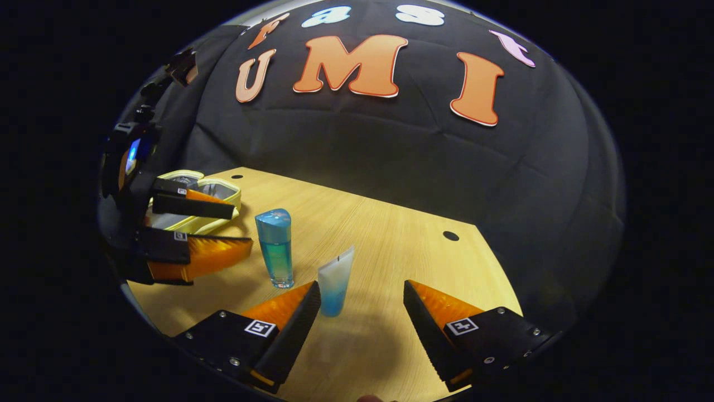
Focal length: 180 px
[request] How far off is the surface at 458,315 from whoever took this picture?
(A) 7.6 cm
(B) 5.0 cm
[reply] A
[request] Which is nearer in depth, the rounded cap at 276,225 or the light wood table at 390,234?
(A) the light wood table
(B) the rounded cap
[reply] B
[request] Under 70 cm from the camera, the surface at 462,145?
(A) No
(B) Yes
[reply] B
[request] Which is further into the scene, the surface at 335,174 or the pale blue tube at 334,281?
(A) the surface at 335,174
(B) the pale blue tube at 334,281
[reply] A
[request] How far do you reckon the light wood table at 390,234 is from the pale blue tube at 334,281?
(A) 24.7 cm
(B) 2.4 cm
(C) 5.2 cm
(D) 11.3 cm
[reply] A
